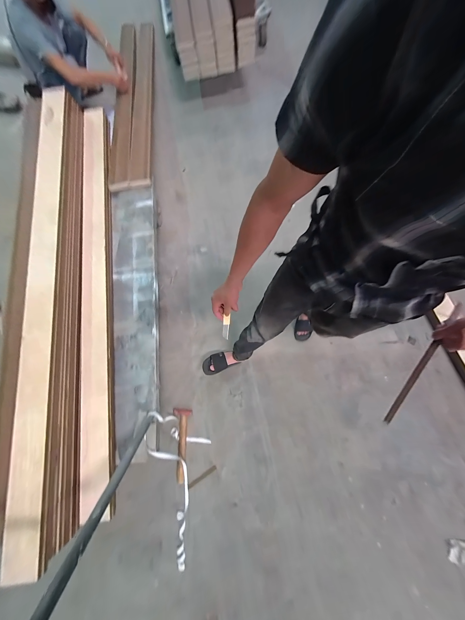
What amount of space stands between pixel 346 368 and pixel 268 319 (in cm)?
82.1

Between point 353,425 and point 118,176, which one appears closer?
point 353,425

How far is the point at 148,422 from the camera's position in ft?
3.05

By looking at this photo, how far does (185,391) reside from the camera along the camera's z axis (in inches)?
48.61

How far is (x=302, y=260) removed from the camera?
1.723 feet

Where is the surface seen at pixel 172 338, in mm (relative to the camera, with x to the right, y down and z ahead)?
(-380, 179, 1340)

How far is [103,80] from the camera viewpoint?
4.995 ft

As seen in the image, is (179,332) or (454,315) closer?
(454,315)

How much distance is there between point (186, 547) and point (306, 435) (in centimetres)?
82.2

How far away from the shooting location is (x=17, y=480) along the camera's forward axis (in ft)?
2.44

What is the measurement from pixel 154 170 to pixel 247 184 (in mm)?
753

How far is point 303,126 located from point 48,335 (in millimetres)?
1141

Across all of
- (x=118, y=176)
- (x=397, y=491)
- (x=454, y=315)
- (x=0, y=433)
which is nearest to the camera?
(x=454, y=315)

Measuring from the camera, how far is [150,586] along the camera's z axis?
1000mm

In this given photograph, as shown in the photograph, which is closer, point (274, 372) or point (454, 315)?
point (454, 315)

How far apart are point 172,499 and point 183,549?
0.26 m

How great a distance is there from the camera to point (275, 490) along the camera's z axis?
111.8 cm

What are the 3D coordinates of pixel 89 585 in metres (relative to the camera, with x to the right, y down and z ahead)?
(-0.663, 1.277, 0.983)

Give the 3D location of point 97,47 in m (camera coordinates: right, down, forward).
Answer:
(-1.034, -2.016, 1.630)

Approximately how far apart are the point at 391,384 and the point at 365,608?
1.06 m

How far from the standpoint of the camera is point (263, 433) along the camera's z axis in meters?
1.21

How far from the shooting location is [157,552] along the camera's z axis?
108.2cm

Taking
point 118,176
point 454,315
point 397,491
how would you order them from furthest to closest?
point 118,176 > point 397,491 > point 454,315
